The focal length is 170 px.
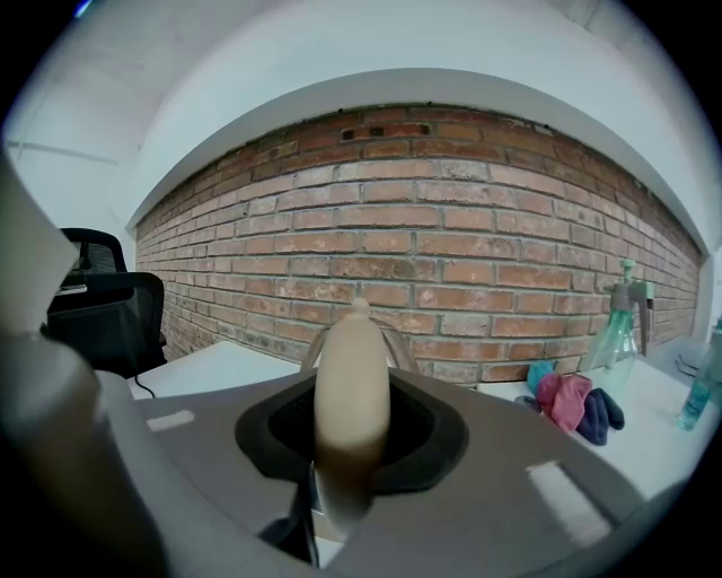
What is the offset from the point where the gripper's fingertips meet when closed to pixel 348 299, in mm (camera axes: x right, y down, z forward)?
(-17, -11, 297)

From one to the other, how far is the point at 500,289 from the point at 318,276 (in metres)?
0.43

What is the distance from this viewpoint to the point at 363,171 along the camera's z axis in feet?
1.23

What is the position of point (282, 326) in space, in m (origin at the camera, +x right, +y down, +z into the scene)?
(-0.215, 0.128, 0.457)

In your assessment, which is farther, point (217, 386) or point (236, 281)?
point (236, 281)

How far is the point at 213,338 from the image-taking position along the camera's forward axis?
21.97 inches

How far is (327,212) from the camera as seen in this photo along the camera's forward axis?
402 mm

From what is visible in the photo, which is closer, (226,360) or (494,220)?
(494,220)

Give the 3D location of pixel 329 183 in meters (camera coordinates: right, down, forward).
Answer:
(-0.071, -0.249, 0.396)

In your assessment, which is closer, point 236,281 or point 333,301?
point 333,301

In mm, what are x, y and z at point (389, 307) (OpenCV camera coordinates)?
(71, 58, 381)

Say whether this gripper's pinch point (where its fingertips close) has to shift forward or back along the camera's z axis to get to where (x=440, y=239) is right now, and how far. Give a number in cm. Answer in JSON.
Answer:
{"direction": "forward", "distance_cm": 23.8}

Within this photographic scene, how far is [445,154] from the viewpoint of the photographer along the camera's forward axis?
32.3 centimetres

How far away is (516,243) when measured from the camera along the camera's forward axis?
301 mm

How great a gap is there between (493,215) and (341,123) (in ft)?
1.51

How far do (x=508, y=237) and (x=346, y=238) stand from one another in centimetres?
37.3

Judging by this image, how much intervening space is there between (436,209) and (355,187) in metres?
0.19

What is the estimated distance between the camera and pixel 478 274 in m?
0.33

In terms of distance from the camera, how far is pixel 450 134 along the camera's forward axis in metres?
0.31

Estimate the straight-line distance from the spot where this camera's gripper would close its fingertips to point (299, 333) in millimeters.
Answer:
380

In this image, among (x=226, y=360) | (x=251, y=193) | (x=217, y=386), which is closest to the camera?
(x=217, y=386)

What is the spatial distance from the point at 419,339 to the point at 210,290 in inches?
29.04

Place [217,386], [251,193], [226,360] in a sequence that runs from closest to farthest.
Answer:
[217,386], [226,360], [251,193]

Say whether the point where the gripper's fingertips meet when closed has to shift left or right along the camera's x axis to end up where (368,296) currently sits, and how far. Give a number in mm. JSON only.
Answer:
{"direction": "right", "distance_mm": 30}

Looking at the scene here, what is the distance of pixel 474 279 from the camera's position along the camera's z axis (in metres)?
0.33

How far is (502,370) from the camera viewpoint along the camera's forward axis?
1.047ft

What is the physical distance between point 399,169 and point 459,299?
32.6 cm
